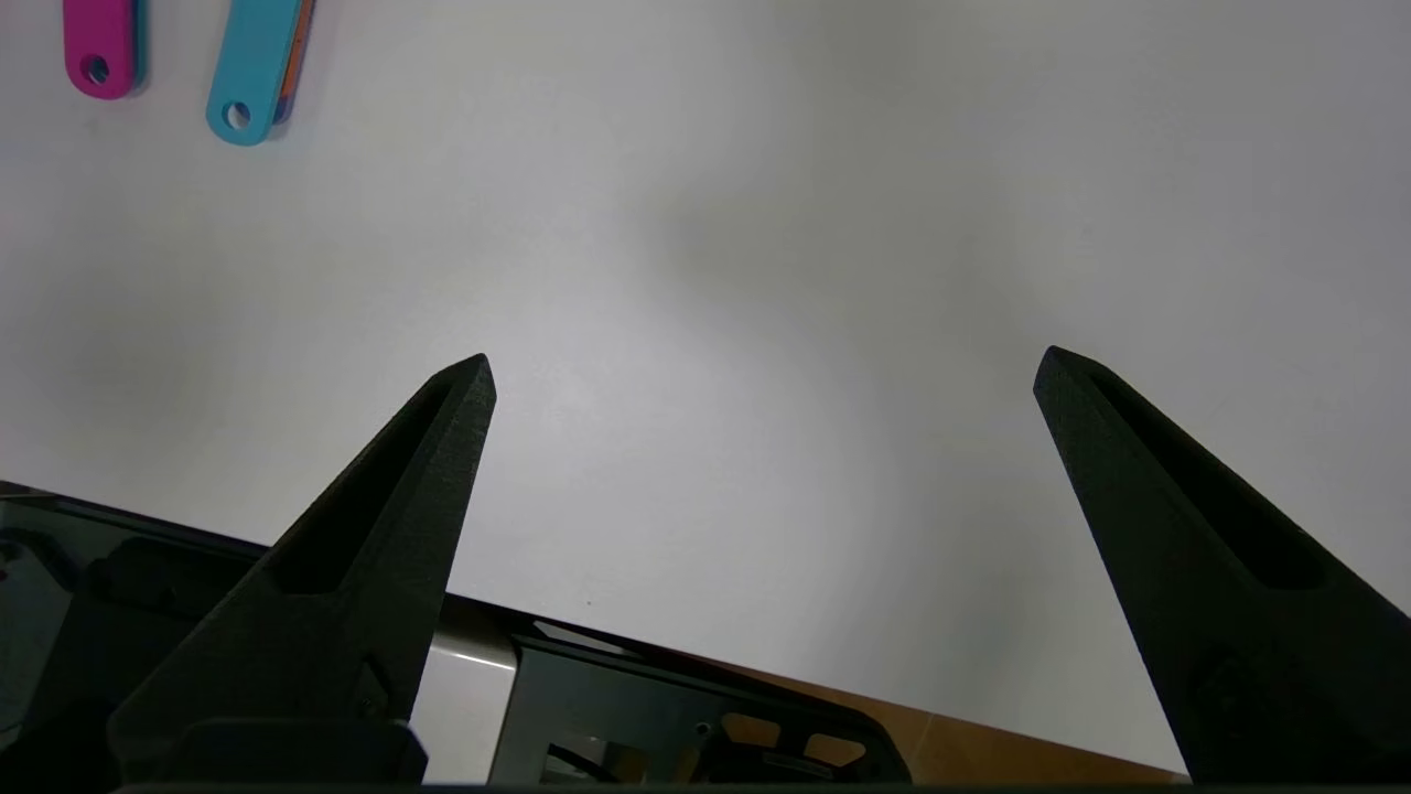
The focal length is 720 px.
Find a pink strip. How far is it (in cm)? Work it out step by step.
Pixel: (100, 51)
Edge pixels: (65, 50), (133, 48)
Span in pixels = √((133 − 65)² + (50 − 48)²) = 68 px
Actual span ≈ 2.1 cm
Depth = focal length × actual span / span in pixels = 720 × 2.1 / 68 = 22.2 cm
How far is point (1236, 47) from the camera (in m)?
0.263
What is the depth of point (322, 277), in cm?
26.6
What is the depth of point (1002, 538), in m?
0.299
